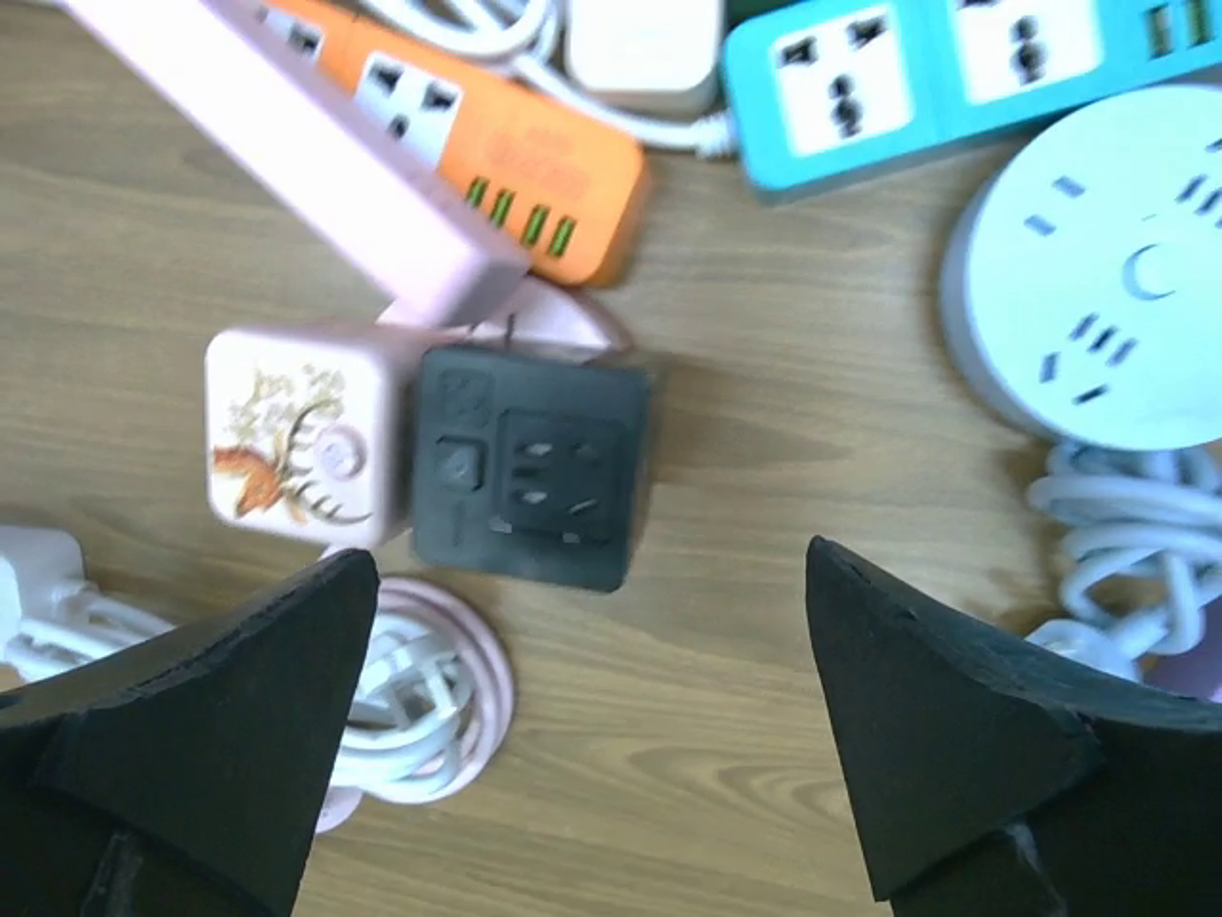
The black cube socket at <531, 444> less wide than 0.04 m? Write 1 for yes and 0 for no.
0
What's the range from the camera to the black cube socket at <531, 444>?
Roughly 18.9 cm.
